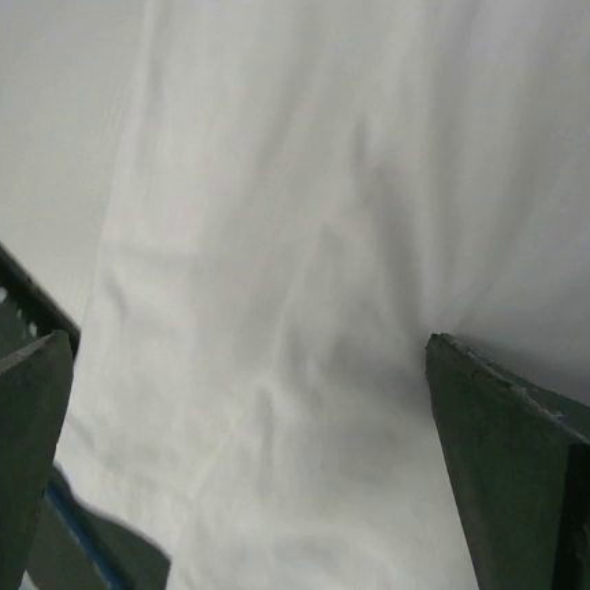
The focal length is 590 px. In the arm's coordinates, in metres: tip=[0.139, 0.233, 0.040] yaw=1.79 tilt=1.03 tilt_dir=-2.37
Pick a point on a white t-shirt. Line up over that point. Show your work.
White t-shirt: at (483, 137)
Going straight down, the gripper lands at: (323, 331)
Offset right in the picture: about 0.047 m
Offset up in the picture: about 0.051 m
Picture right, in the arm's axes = (cos(yaw), sin(yaw)) = (cos(1.79), sin(1.79)) = (-0.217, 0.976)
Picture up, in the arm's axes = (-sin(yaw), cos(yaw)) = (-0.976, -0.217)
Move = offset right * picture right + offset up * picture up = 0.047 * (-0.217, 0.976) + 0.051 * (-0.976, -0.217) = (-0.060, 0.035) m
New position = tip + move = (0.139, 0.233) + (-0.060, 0.035) = (0.079, 0.268) m
Length of the move = sqrt((-0.060)^2 + 0.035^2) = 0.069 m
Lined up before moving (within 0.02 m)? 0.069 >= 0.02, so no
